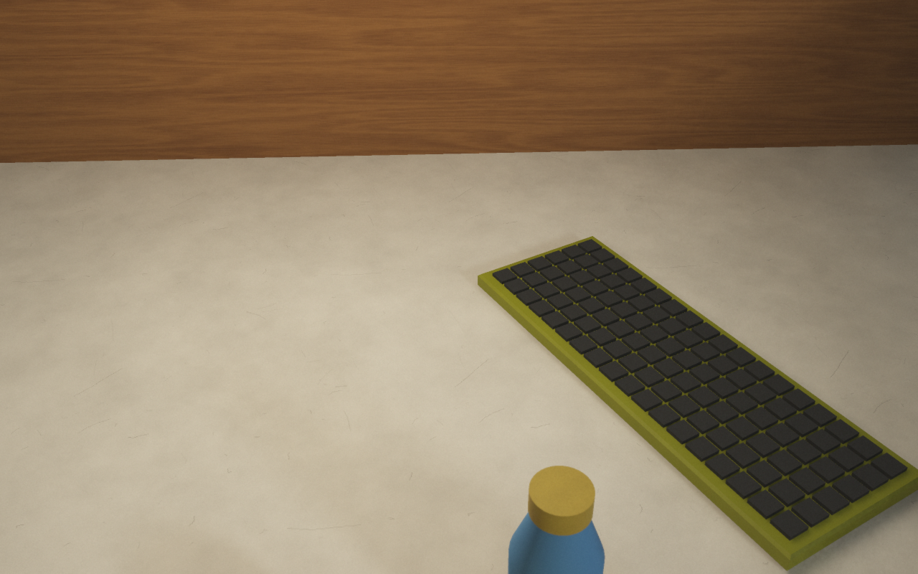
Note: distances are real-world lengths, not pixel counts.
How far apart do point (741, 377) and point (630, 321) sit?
0.331 feet

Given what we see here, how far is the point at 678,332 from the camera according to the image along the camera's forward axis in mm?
690

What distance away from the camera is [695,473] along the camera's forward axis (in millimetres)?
569

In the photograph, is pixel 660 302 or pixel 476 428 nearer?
pixel 476 428

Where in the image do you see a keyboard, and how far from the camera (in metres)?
(704,400), 0.620 metres

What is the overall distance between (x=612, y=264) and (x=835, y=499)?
0.961 feet

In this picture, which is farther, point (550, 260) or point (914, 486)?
point (550, 260)

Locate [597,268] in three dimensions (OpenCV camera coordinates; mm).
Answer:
(124, -16, 764)

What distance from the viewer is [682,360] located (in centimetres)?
65.8

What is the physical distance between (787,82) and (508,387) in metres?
0.540

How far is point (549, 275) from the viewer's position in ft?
2.481

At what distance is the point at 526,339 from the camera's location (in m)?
0.708

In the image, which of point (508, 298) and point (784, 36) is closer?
point (508, 298)

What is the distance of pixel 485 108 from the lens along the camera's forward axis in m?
0.965

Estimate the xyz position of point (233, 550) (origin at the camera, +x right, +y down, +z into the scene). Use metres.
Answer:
(-0.142, 0.166, 0.536)

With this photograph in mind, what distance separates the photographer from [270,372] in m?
0.677

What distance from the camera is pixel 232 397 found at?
0.653 metres

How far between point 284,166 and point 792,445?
63.1 cm
